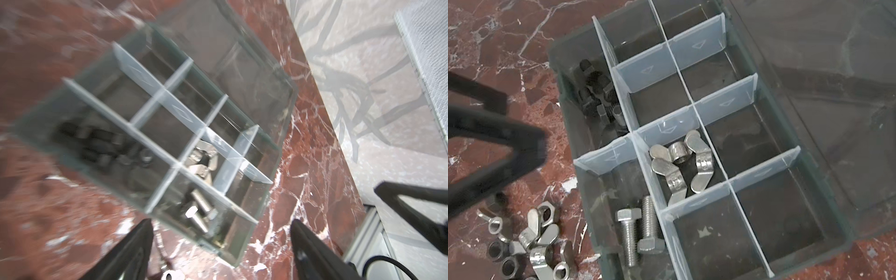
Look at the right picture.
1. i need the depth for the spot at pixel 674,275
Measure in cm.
28.9 cm
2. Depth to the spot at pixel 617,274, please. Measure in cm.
27.3 cm
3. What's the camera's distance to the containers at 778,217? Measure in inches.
11.1 in
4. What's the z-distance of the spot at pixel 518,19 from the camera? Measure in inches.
17.5 in
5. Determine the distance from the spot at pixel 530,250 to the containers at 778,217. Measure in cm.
24.7 cm
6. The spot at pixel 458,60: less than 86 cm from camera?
yes
